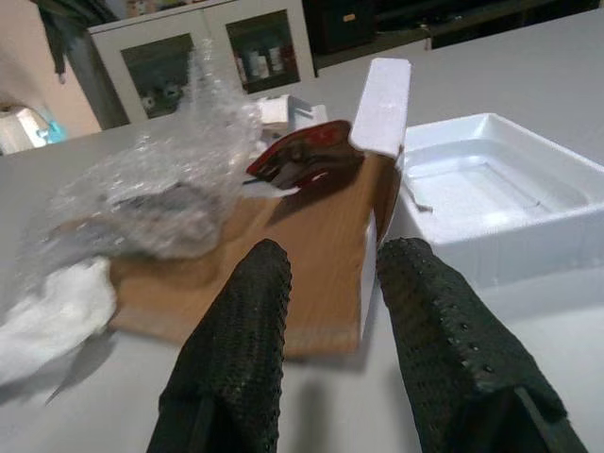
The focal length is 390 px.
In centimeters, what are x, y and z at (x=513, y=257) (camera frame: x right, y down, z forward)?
(9.6, 1.7, 17.6)

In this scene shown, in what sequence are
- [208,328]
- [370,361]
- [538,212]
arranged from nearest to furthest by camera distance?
[208,328] → [370,361] → [538,212]

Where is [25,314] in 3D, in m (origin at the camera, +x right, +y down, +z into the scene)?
(-0.137, 0.046, 0.186)

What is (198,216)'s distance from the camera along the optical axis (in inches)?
9.12

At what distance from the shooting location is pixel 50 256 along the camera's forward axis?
221 mm

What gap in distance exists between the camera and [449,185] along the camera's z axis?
0.872ft

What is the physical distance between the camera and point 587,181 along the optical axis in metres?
0.198

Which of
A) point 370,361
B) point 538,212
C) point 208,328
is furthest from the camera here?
point 538,212

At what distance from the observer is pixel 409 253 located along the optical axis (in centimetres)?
8.6

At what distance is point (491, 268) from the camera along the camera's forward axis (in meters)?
0.179

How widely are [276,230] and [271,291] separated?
6.32 inches

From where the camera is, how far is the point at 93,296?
0.197 meters

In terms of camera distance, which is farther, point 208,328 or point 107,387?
point 107,387

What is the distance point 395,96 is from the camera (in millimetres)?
175

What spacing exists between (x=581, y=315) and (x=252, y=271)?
0.149 metres

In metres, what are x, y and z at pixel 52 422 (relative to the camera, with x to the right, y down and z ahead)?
(-0.108, 0.087, 0.164)

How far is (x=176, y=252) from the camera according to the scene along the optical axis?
0.750ft

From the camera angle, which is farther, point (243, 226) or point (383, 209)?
point (243, 226)

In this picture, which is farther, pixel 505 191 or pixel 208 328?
pixel 505 191

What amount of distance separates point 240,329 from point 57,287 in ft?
0.565

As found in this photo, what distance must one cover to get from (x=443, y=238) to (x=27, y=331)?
0.199 m

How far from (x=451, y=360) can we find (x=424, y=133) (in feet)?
0.819

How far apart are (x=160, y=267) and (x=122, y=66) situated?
1.143 metres
